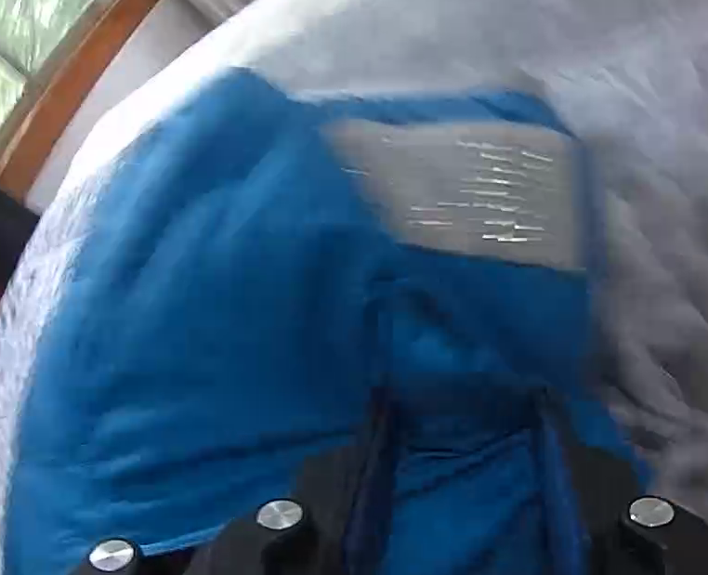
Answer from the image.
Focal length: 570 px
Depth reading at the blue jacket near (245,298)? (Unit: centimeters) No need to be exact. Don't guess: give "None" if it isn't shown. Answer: 12 cm
